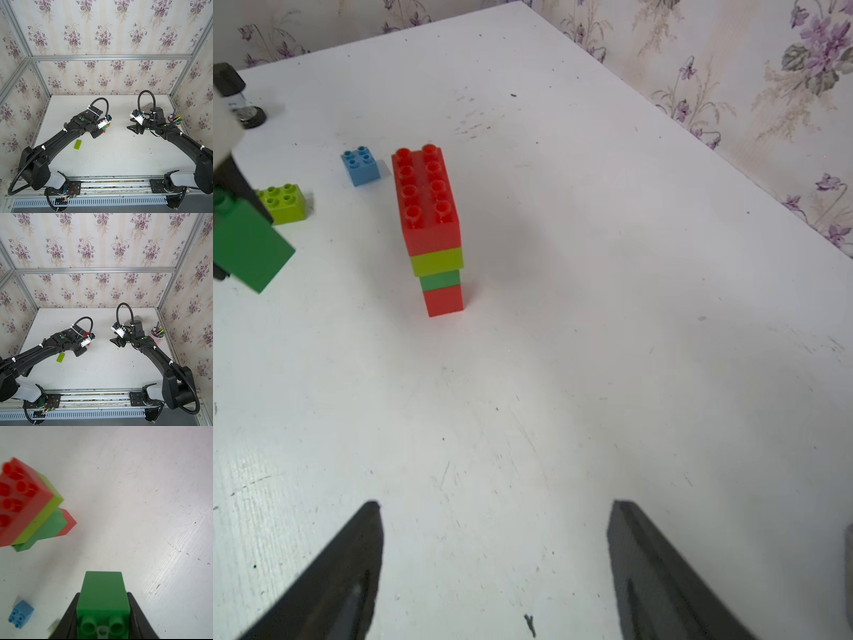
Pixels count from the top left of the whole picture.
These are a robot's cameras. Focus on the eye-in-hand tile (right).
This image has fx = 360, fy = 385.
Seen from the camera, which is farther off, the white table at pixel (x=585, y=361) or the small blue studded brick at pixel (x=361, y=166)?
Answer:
the small blue studded brick
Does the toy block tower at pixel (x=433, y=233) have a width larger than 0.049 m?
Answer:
no
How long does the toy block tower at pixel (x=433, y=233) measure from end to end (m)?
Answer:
0.131 m
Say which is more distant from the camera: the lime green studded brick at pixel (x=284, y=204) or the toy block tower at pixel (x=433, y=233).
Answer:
the lime green studded brick
